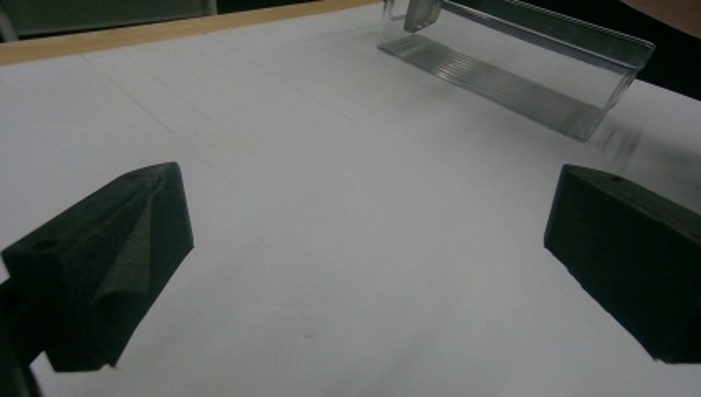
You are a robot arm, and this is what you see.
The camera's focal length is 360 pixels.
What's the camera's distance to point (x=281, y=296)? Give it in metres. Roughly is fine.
0.17 m
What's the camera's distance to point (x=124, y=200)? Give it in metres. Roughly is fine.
0.07 m
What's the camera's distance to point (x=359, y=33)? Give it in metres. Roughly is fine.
0.46 m
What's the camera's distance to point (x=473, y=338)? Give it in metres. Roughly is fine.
0.17 m
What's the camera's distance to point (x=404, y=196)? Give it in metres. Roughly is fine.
0.24 m
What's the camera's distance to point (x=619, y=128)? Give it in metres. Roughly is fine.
0.37 m
